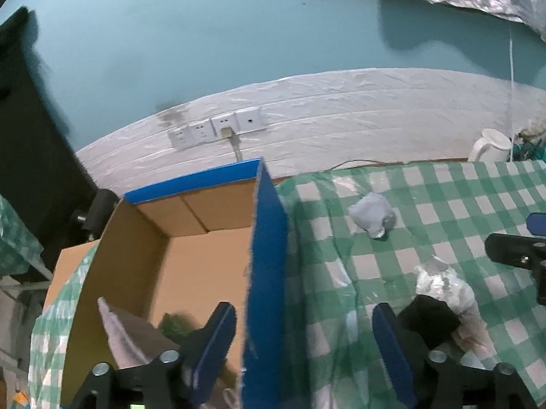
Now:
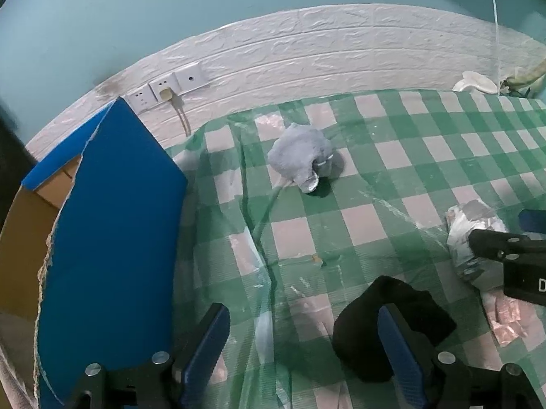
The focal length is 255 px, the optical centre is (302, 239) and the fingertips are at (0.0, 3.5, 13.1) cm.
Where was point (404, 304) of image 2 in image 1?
[430, 311]
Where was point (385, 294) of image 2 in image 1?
[418, 305]
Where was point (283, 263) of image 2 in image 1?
[361, 282]
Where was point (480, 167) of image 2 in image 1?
[487, 221]
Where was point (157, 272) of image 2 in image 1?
[280, 282]
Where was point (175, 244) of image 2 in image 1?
[283, 265]
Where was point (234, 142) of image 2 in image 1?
[320, 196]
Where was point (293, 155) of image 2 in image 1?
[370, 214]
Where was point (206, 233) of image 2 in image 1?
[310, 259]
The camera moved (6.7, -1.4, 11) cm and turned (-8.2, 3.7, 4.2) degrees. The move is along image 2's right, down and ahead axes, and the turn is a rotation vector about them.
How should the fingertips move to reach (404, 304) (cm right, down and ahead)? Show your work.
Match in image 1: (430, 311)
Lens distortion: too large to triangulate
Depth: about 13.5 cm
Right of the camera: about 5.9 cm
Down from the camera: about 3.7 cm
From the fingertips = (right, down, depth) - fingertips = (5.9, 3.7, 13.5) - (0.0, 3.5, 13.1) = (5.9, 0.2, 0.4) cm
Would closing now pinch that exact spot? no
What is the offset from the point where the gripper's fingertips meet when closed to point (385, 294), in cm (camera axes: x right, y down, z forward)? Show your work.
Match in image 1: (418, 305)
Lens distortion: too large to triangulate
Depth: about 14.0 cm
Right of the camera: about 4.8 cm
Down from the camera: about 3.2 cm
From the fingertips = (right, down, depth) - fingertips = (4.8, 3.2, 14.0) - (0.0, 3.5, 13.1) = (4.8, -0.3, 0.9) cm
Would closing now pinch that exact spot? maybe
